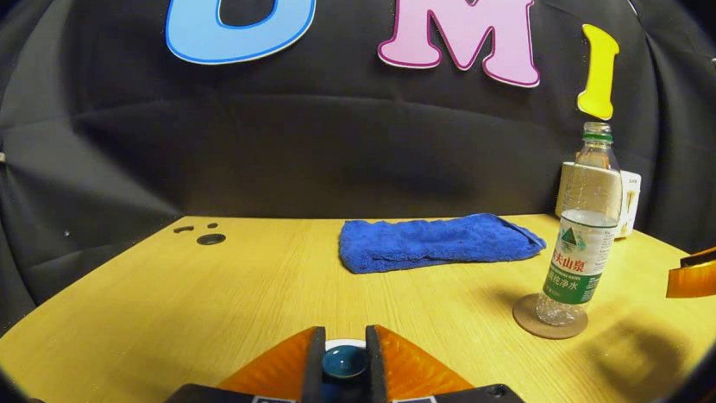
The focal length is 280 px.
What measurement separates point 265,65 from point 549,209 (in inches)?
29.84

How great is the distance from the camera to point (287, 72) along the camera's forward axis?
0.411 m

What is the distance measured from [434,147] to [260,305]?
42.5 cm

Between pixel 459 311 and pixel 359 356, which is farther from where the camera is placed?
pixel 459 311

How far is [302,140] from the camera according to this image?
47.3 centimetres

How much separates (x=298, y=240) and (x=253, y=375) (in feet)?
1.297

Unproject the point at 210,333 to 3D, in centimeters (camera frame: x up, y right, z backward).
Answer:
(-15.4, -14.7, -21.9)

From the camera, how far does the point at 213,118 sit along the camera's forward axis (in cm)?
43.1

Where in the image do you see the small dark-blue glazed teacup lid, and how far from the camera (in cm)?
(345, 363), 10.5 cm

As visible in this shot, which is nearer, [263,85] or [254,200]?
[263,85]

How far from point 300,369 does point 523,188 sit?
63.8cm

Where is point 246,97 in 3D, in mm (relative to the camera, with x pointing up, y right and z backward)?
(209, -194, -422)

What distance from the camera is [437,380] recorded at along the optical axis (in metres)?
0.080

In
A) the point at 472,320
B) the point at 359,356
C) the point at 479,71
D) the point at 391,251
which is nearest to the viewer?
the point at 359,356

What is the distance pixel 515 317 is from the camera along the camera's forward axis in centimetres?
24.5

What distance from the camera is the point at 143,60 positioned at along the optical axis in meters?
0.341

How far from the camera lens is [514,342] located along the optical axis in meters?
0.209

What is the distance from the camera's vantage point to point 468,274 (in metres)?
0.360
